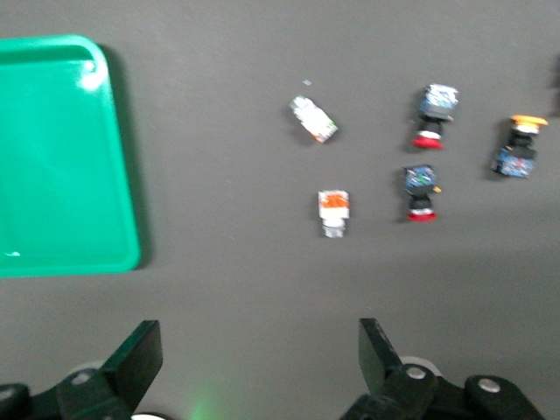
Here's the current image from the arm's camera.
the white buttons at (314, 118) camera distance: 43.6 centimetres
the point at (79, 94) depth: 47.5 centimetres
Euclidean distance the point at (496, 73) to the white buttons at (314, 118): 25.0 centimetres
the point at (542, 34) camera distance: 43.0 centimetres
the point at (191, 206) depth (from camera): 51.1 centimetres
